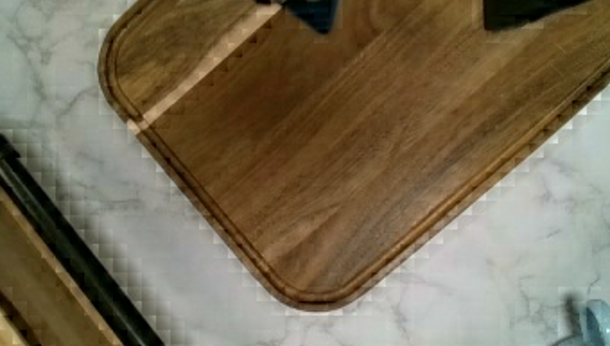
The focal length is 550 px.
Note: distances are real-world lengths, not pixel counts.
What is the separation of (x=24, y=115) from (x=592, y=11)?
19.26 inches

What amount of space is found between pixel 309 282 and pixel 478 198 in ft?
0.493

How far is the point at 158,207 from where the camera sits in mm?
476

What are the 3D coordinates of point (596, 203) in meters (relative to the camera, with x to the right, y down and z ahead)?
(0.231, 0.024, 0.443)

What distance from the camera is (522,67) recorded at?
44.3 cm

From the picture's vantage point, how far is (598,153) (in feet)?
1.457

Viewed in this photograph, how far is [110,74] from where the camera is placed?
1.570 feet

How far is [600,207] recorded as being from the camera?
44.2cm

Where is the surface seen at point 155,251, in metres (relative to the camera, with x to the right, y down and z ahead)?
(-0.128, 0.068, 0.474)

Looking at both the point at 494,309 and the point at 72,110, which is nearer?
the point at 494,309

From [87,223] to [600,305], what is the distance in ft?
1.341

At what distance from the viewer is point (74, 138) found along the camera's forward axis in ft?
1.600

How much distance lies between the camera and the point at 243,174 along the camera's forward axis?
1.498ft

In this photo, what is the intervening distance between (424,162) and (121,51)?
27.4 centimetres

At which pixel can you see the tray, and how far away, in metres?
[361, 155], 0.449 metres

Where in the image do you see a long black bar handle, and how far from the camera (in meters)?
(65,244), 0.388 meters

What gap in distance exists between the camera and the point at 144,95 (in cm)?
47.0

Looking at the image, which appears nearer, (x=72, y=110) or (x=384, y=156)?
(x=384, y=156)

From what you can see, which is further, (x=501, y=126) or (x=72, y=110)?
(x=72, y=110)
